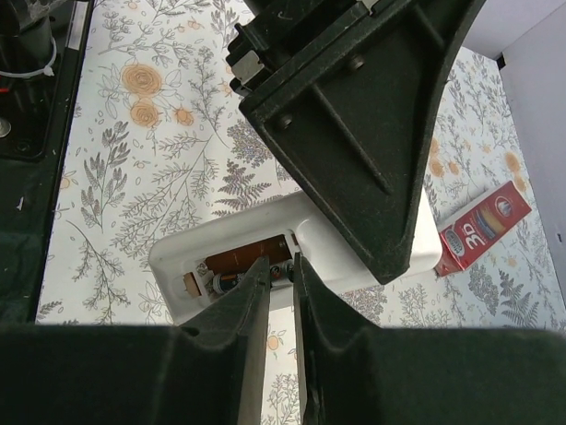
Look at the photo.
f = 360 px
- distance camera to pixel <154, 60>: 15.4 in
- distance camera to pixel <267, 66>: 4.5 in
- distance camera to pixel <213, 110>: 15.8 in
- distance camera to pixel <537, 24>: 27.3 in
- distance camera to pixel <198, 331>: 2.9 in
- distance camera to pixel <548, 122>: 25.6 in
